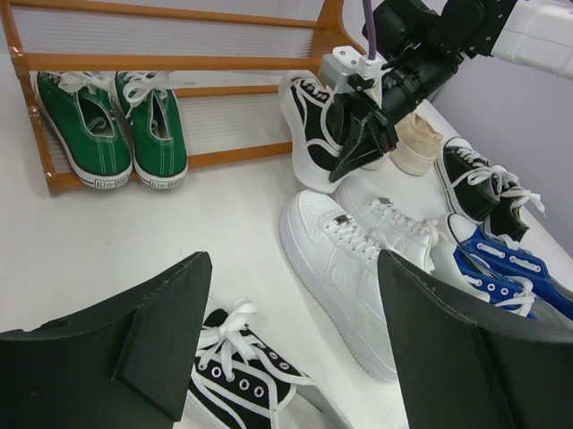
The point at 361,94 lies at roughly 41 cm from the camera.
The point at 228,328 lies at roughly 32 cm from the camera.
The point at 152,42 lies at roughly 49 cm from the camera.
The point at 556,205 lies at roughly 77 cm from the camera.
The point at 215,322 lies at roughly 35 cm from the camera.
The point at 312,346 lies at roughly 42 cm from the camera.
